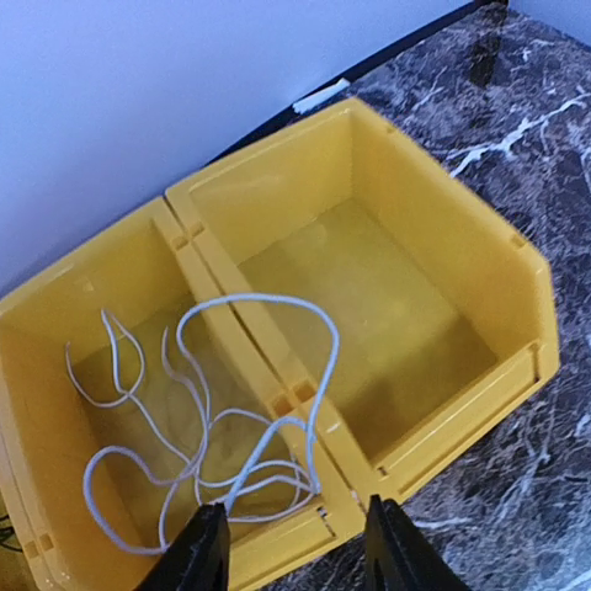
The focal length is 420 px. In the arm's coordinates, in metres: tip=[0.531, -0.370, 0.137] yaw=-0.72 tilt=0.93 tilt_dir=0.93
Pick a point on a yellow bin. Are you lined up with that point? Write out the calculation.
Yellow bin: at (335, 214)
Spot straight below the gripper: (315, 516)
Offset right in the image ~ 0.016 m
Offset up in the image ~ 0.182 m
Image right, in the arm's axes = (cos(yaw), sin(yaw)) = (cos(-0.72), sin(-0.72)) = (0.752, -0.659)
Image up, in the arm's axes = (-sin(yaw), cos(yaw)) = (0.659, 0.752)
Move = offset right * image right + offset up * image up = 0.016 * (0.752, -0.659) + 0.182 * (0.659, 0.752) = (0.132, 0.126) m
Target = tip + move = (0.531, -0.370) + (0.132, 0.126) = (0.663, -0.244) m
Length of the move = sqrt(0.132**2 + 0.126**2) = 0.182 m
Lined up (within 0.02 m)? 0.182 >= 0.02, so no
